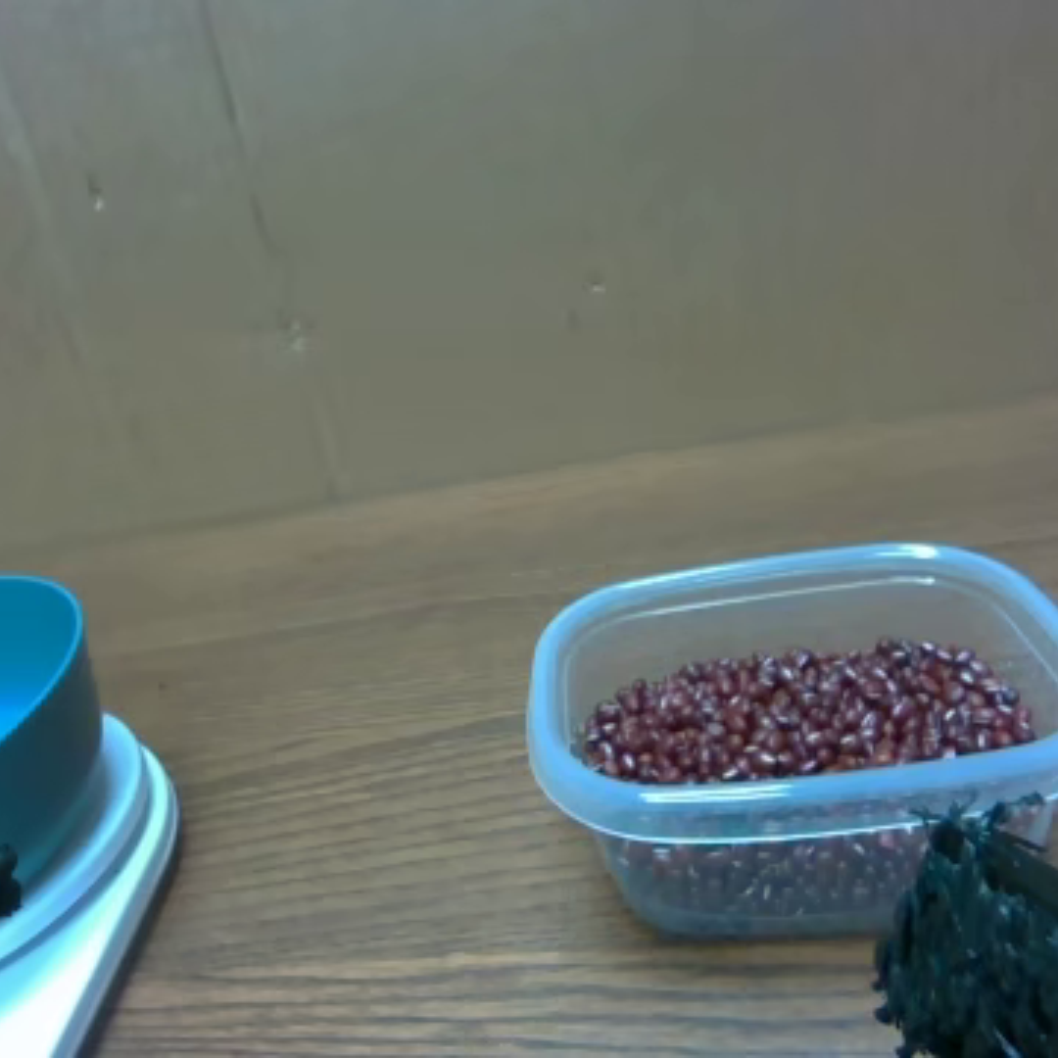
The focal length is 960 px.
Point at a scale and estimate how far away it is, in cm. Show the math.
Pixel: (48, 965)
Opposite edges: (33, 885), (133, 934)
Span in pixels = √((133 − 33)² + (934 − 885)²) = 111 px
Real span ≈ 3.7 cm
Distance = focal length × real span ÷ span in pixels = 960 × 3.7 ÷ 111 = 32.0 cm
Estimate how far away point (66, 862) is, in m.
0.32
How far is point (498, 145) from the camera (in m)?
0.55
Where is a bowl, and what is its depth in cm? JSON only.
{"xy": [780, 856], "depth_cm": 25.1}
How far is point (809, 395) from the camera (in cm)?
59.6
